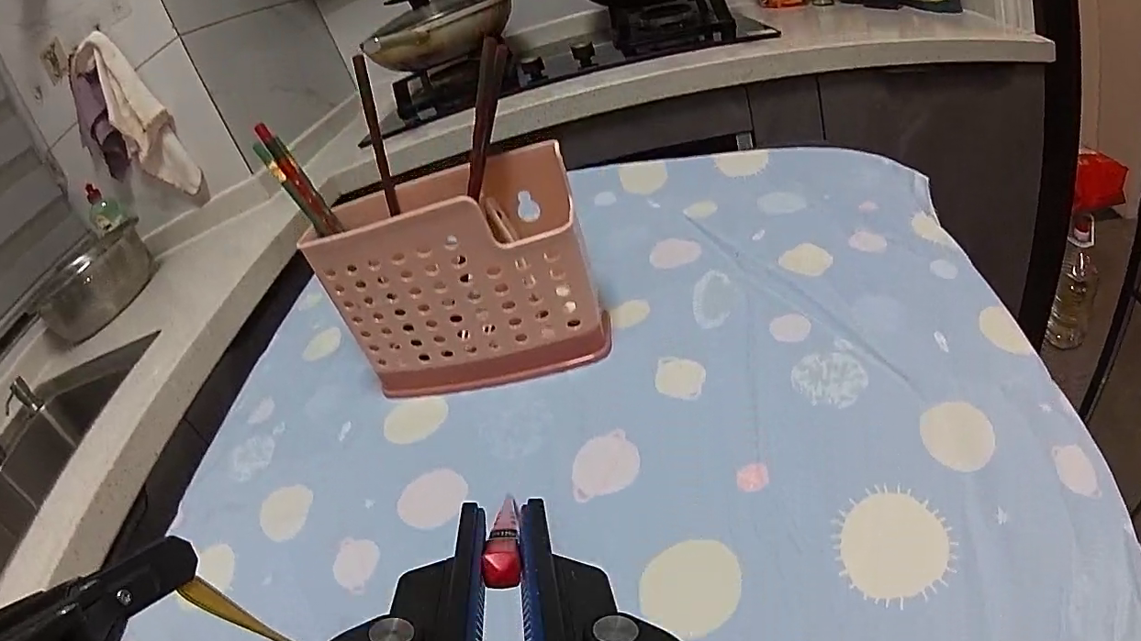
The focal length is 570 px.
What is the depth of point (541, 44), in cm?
116.3
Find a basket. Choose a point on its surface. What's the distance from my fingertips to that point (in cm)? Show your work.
Where the fingertips would meet: at (509, 538), depth ≈ 12.9 cm
Basket: at (447, 309), depth ≈ 38.1 cm
Ahead = object depth - fingertip depth = 38.1 - 12.9 = 25.2 cm
Right of the fingertips ≈ -4.0 cm
Down from the fingertips ≈ -8.5 cm
Straight-line distance = √(ahead² + right² + down²) = √(25.2² + (-4.0)² + (-8.5)²) = 26.9 cm
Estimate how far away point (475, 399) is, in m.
0.41
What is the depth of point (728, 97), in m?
0.72
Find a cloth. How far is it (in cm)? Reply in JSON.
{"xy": [136, 110], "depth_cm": 75.3}
